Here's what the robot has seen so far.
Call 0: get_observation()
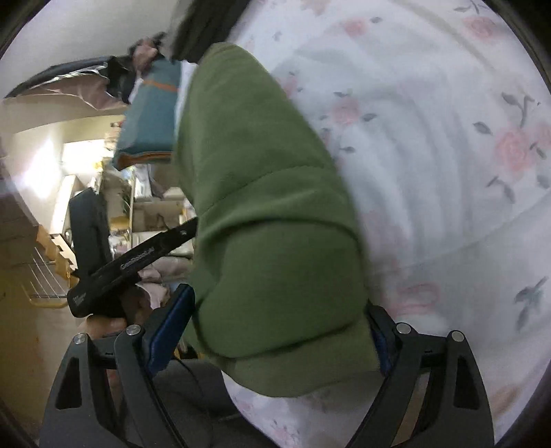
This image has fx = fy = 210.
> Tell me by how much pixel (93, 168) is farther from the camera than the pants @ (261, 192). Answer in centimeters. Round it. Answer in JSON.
{"value_cm": 215}
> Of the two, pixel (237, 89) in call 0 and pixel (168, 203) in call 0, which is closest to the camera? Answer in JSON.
{"value": "pixel (237, 89) in call 0"}
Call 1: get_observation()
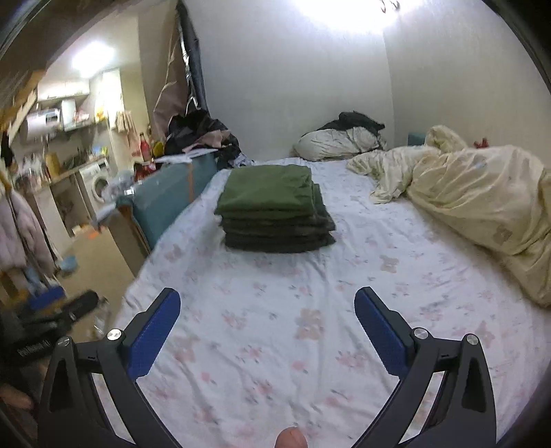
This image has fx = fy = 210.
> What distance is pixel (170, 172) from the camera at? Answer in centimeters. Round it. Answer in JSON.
{"value_cm": 75}
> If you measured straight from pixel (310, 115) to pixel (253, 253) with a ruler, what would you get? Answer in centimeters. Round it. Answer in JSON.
{"value_cm": 134}
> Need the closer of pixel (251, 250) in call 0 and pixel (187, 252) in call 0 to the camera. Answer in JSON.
{"value": "pixel (251, 250) in call 0"}
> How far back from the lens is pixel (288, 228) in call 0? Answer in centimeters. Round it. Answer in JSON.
{"value_cm": 8}
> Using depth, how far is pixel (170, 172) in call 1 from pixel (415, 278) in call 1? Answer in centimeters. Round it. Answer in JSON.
{"value_cm": 88}
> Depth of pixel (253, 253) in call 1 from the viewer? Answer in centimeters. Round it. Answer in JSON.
{"value_cm": 59}
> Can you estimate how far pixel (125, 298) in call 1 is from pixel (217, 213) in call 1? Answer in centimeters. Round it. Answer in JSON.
{"value_cm": 35}
